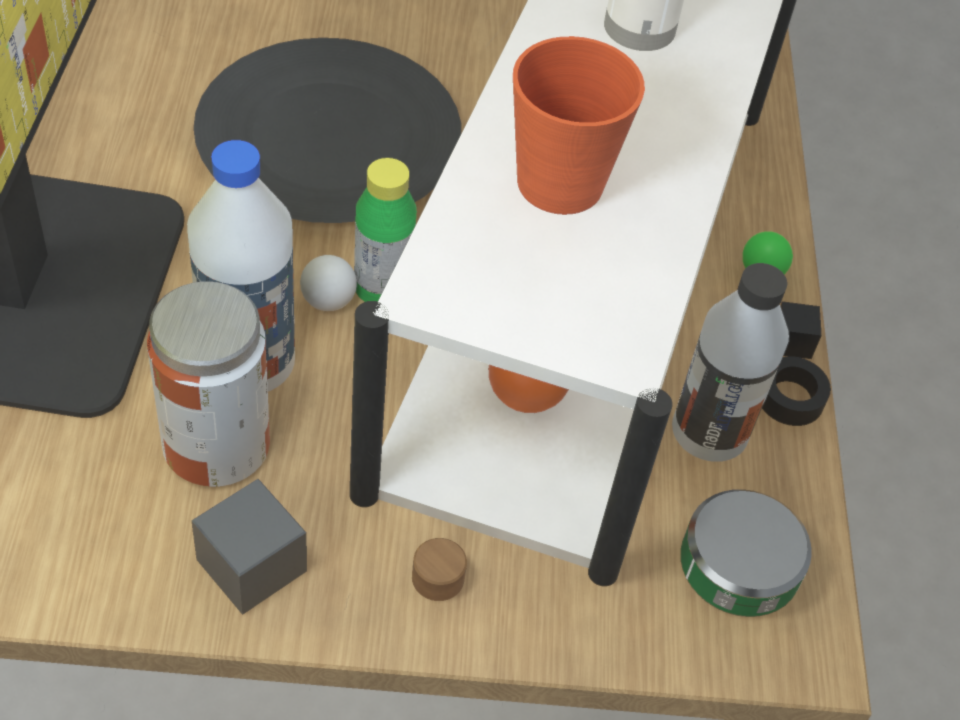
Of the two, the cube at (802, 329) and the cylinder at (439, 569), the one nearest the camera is the cylinder.
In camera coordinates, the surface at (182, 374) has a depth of ninety-three centimetres.
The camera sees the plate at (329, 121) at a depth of one hundred twenty-six centimetres.
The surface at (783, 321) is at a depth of ninety-nine centimetres.
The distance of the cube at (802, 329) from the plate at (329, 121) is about forty-four centimetres.
